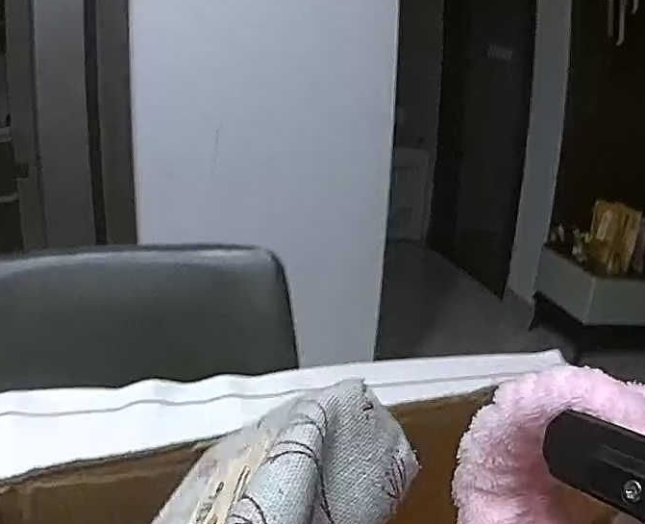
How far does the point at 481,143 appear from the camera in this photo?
308.2cm

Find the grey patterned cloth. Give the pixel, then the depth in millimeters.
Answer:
(308,483), 104 millimeters

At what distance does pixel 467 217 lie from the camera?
3.243 meters

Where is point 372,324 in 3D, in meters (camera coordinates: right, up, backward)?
(0.128, -0.158, -1.512)

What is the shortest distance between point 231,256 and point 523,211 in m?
2.354

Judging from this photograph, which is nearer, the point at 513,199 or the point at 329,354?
the point at 329,354

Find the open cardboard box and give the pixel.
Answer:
[29, 521]

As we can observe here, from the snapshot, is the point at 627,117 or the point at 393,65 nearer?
the point at 393,65

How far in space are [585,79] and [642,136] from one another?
0.417 metres

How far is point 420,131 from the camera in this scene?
3551mm

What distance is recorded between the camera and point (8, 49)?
130.4 cm

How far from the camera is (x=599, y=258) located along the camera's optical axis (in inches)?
87.43

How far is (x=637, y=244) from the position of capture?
2240mm

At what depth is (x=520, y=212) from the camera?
2.693 m

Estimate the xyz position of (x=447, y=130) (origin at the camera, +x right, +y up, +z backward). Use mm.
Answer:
(742, 802, -3421)

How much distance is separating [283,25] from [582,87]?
158.2 cm

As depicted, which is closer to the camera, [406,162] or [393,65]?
[393,65]

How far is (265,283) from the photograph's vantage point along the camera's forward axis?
57.3 centimetres

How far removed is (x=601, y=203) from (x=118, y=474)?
2463 millimetres
